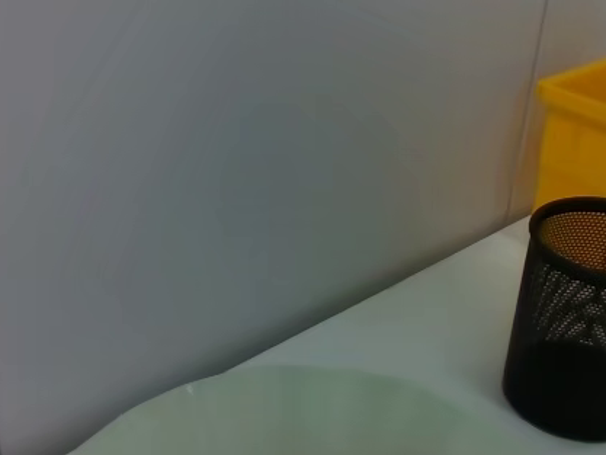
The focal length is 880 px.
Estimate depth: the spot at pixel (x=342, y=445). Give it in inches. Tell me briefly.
From the lens, the spot at pixel (x=342, y=445) is about 16.5 in away.
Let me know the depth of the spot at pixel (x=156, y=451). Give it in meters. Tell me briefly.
The distance from the camera to the spot at pixel (x=156, y=451) is 0.396 m.
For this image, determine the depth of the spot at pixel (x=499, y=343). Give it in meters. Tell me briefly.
Measured from the camera, the spot at pixel (x=499, y=343) is 0.535 m away.
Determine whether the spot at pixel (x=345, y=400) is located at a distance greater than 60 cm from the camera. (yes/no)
No.
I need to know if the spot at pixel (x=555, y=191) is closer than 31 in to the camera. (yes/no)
Yes.
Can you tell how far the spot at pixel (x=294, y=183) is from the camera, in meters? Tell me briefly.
From where the picture was taken, the spot at pixel (x=294, y=183) is about 0.494 m away.
